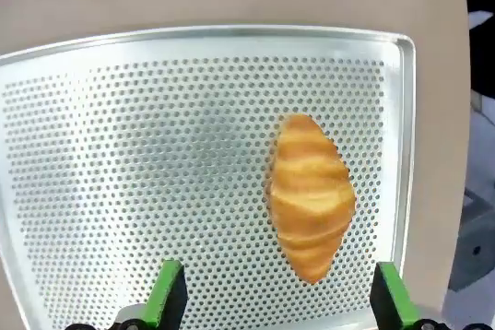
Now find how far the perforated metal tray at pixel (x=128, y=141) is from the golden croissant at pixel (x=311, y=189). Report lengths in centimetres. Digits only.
15.1
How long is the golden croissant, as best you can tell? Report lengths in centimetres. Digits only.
12.9
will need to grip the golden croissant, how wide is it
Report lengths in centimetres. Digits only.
6.6
